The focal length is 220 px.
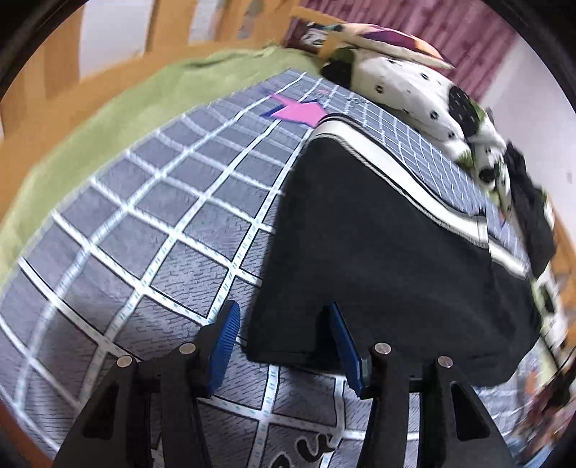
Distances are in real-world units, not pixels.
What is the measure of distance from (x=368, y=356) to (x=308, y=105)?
14.90 inches

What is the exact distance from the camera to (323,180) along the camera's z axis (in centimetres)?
16.7

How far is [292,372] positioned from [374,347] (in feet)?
0.16

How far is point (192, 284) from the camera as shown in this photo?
4.26 inches

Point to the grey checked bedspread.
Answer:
[162, 223]

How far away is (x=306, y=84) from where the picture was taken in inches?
15.26

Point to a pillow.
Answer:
(378,40)

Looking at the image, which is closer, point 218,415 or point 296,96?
point 218,415

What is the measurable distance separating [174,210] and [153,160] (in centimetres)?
5.5

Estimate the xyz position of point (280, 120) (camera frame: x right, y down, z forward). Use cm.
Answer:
(-0.5, -16.6, 25.0)

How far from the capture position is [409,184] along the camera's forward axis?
21.3 centimetres

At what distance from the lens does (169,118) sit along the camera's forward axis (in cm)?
18.0

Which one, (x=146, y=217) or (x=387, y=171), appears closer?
(x=146, y=217)

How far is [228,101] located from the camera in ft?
0.77

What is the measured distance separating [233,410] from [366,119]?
0.50 metres

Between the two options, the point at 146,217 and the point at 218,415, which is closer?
the point at 218,415

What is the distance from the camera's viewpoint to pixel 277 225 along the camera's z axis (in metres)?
0.15

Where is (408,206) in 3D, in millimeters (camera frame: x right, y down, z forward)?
(126, -44, 197)

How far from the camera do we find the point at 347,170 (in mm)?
180
